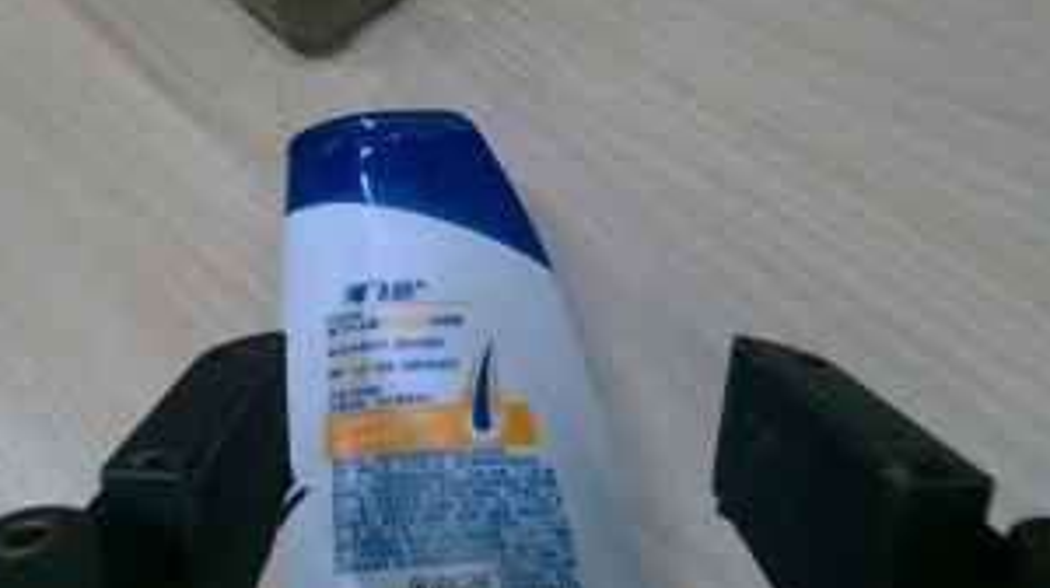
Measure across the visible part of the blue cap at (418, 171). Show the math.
Real size ≈ 4.6 cm
Edges: (293, 146), (516, 192)
Apparent size = √((516 - 293)² + (192 - 146)²) = 228 px
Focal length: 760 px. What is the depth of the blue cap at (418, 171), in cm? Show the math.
Depth = focal length · real size / apparent size = 760 · 4.6 / 228 = 15.3 cm
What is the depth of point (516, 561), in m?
0.118
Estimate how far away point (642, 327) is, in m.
0.168
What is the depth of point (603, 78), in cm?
19.7
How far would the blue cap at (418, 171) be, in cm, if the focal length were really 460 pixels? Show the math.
Depth = focal length · real size / apparent size = 460 · 4.6 / 228 = 9.3 cm
